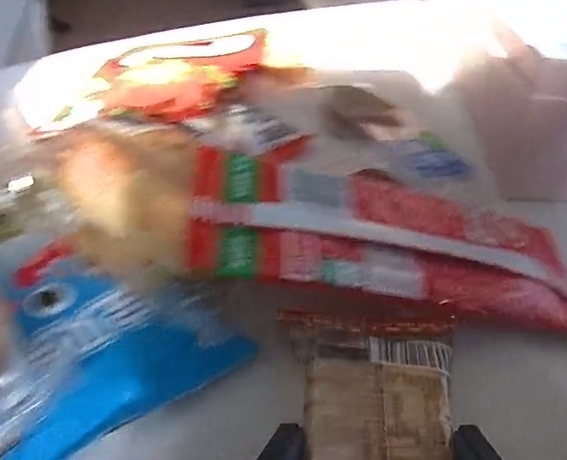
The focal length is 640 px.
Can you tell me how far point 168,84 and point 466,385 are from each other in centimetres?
19.2

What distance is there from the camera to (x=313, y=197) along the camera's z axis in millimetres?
196

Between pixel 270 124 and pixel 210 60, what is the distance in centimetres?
5.7

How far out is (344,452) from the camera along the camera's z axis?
0.132 m

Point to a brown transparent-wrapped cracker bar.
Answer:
(381, 457)

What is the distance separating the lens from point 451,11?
1.103 ft

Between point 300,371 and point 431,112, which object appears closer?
point 300,371

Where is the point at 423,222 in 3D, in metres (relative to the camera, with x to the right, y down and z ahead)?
(0.044, -0.003, 0.202)

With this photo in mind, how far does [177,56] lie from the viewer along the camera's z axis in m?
0.322

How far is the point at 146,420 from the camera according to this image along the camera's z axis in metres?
0.177

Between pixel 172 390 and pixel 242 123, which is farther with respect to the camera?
pixel 242 123

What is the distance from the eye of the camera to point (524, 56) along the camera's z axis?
0.234m

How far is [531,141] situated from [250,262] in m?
0.138

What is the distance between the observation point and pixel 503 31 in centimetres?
25.7

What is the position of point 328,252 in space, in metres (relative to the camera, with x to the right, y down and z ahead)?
(0.013, 0.006, 0.182)

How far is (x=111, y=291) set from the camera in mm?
198

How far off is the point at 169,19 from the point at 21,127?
1686 mm

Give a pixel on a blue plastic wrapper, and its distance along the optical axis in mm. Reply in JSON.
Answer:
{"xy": [98, 355], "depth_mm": 181}
